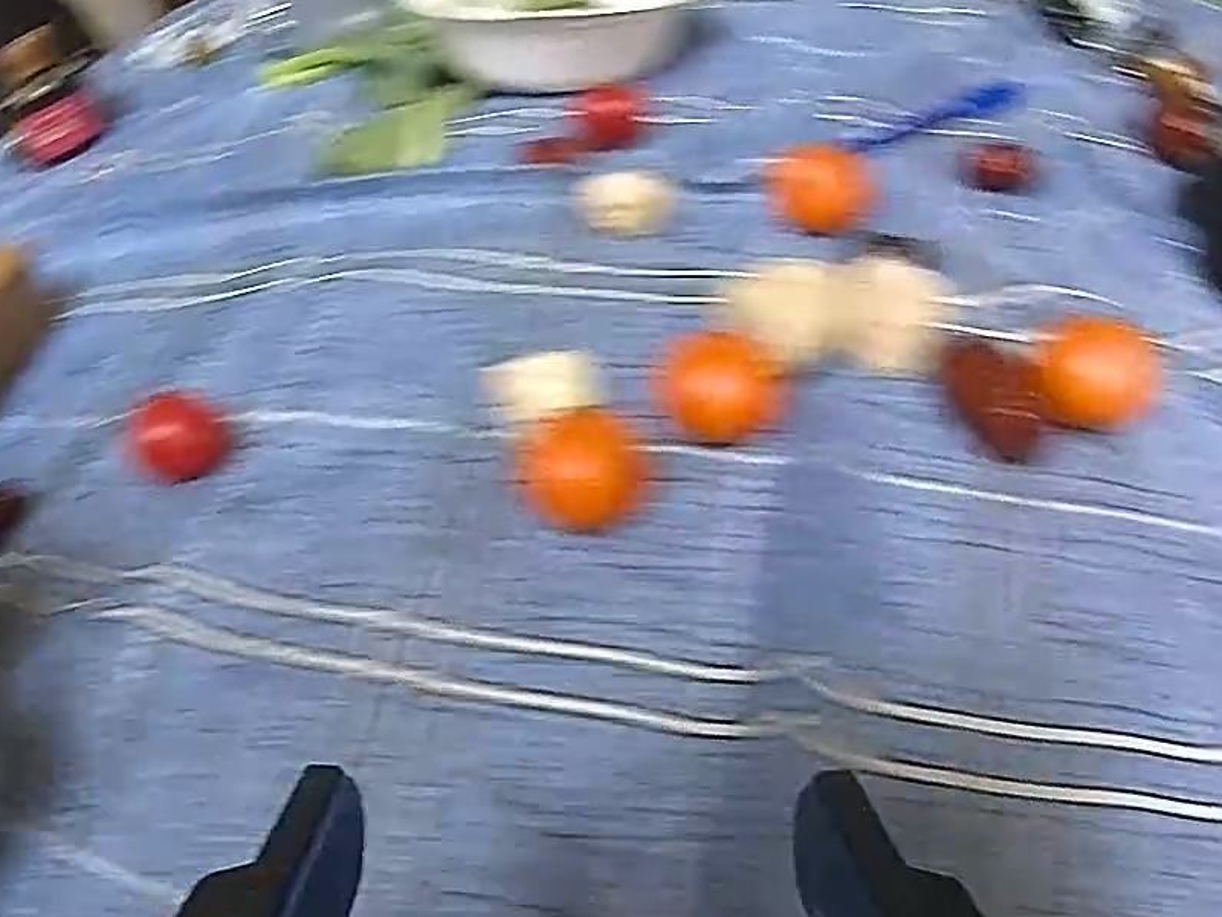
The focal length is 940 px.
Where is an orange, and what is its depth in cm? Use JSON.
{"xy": [584, 469], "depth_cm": 23.4}
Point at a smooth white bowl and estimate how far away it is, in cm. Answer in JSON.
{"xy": [541, 61], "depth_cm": 39.4}
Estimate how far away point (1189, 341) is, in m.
0.256
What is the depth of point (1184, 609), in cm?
20.2
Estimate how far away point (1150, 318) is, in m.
0.264
